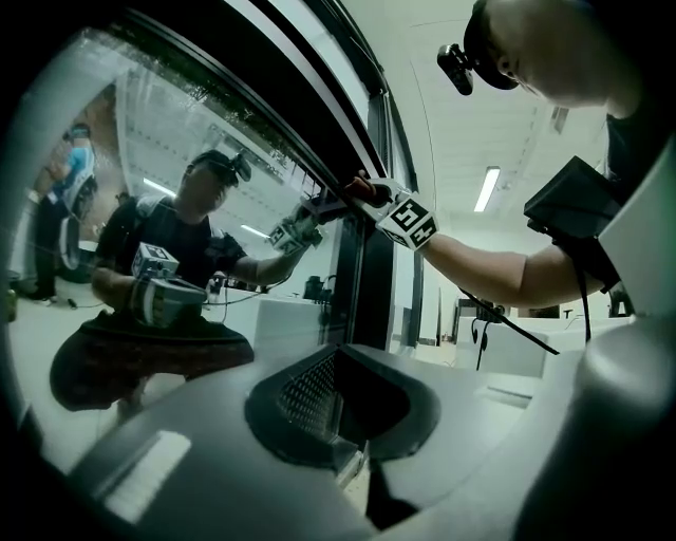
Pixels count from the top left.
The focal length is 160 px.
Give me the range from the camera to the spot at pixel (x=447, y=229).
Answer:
about 293.2 centimetres
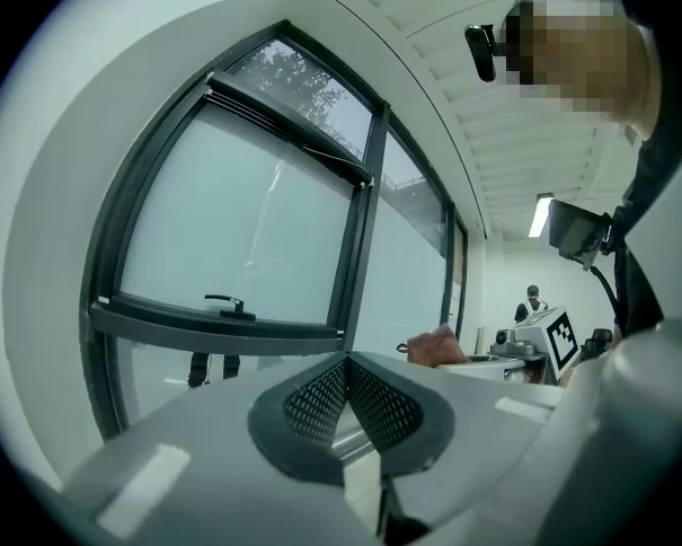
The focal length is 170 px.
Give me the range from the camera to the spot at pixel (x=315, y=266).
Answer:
about 73.4 centimetres
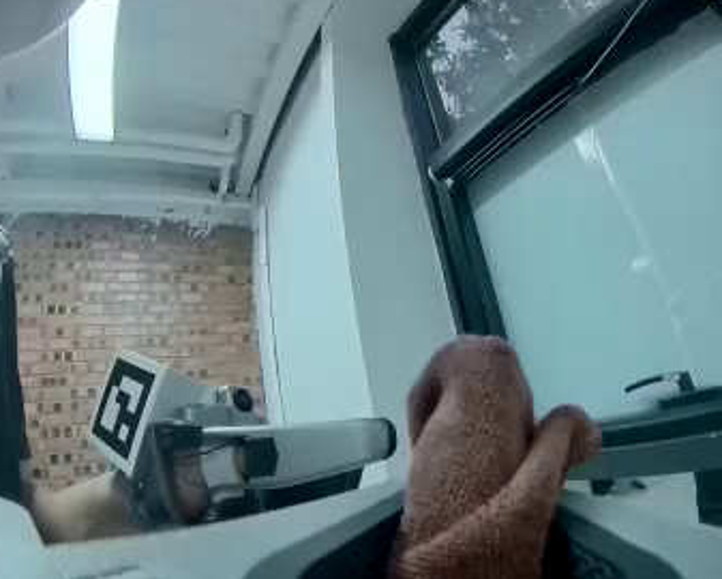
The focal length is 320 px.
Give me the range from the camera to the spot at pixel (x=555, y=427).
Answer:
about 7.6 centimetres
